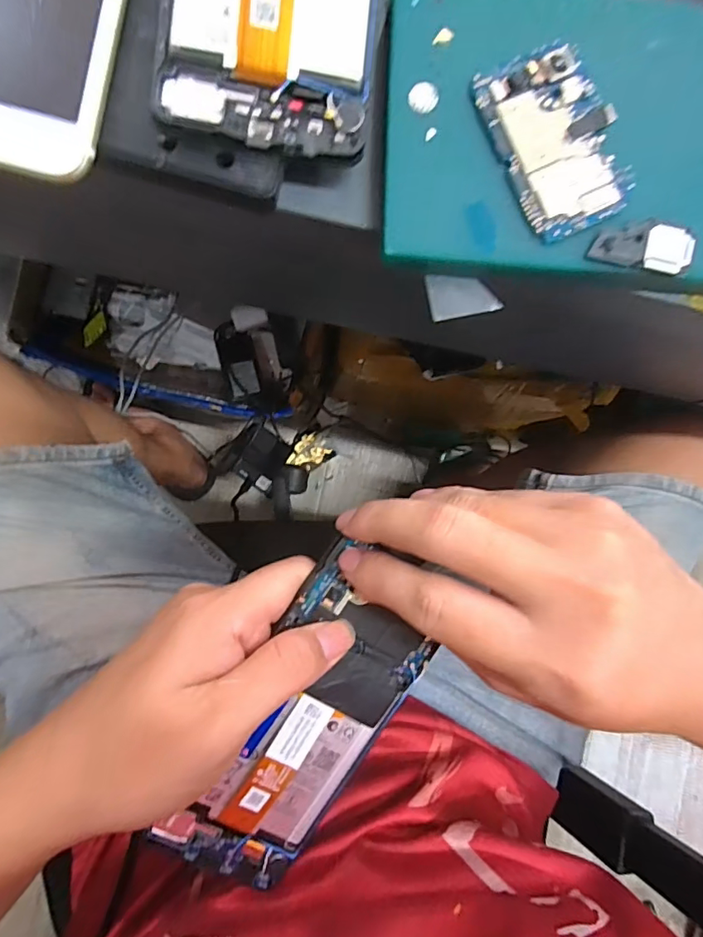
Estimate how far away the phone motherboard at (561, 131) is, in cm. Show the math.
Opposite edges: (520, 57), (596, 225)
True size ≈ 6.9 cm
Size in pixels = √((596 - 520)² + (225 - 57)²) = 184 px
Focal length ≈ 500 px
Depth = focal length × true size / size in pixels = 500 × 6.9 / 184 = 18.8 cm
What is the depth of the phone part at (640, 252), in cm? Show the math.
Opposite edges: (593, 239), (693, 257)
True size ≈ 3.9 cm
Size in pixels = √((693 - 593)² + (257 - 239)²) = 102 px
Depth = focal length × true size / size in pixels = 500 × 3.9 / 102 = 19.1 cm
